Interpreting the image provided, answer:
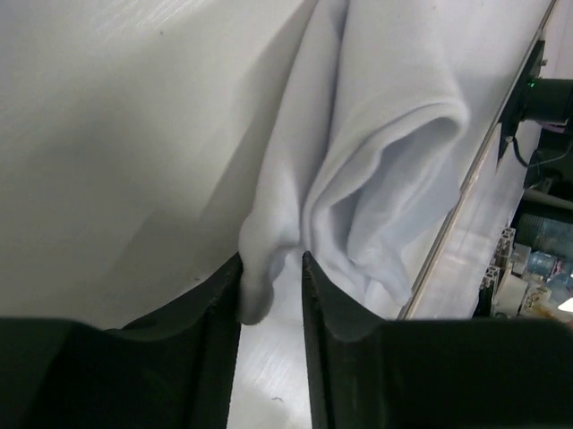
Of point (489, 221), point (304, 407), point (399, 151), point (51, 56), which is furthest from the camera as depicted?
point (489, 221)

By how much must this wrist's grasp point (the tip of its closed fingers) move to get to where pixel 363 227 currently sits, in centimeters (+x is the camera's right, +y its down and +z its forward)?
(4.4, -1.2, 2.6)

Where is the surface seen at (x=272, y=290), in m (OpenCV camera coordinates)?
(-0.006, 0.030, 0.144)

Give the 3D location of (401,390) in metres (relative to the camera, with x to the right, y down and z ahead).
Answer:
(0.011, 0.016, 0.033)

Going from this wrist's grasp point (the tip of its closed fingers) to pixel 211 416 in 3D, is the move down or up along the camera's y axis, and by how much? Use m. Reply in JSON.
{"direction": "down", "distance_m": 0.032}

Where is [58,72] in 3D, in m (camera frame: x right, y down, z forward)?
(-0.058, -0.037, 0.089)

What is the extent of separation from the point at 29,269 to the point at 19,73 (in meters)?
0.051

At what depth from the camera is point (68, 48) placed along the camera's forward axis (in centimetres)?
8.9

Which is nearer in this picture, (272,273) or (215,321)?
(215,321)

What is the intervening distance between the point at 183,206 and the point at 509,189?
82.9 centimetres

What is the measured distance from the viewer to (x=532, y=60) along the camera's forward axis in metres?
0.520

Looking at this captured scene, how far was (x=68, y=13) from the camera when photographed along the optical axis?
0.087 meters

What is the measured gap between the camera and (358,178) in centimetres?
13.4

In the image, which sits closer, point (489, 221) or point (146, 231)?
point (146, 231)

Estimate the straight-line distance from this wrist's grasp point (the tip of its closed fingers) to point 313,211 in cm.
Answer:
2.6

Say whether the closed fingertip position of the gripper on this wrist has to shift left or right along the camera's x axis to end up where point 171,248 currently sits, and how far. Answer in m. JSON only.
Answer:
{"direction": "left", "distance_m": 0.037}

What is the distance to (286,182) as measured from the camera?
14.2 centimetres

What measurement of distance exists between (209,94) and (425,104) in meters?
0.075

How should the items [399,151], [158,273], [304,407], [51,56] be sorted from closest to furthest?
[51,56], [158,273], [399,151], [304,407]

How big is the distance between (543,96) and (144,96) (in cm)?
59.8

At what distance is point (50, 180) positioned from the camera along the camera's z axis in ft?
0.310

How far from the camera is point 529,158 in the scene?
2.855 ft

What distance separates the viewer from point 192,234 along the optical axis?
137mm

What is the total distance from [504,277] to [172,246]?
1.077m

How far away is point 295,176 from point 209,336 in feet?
0.266

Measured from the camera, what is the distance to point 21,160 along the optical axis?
3.48 inches

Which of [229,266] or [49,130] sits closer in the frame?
[49,130]
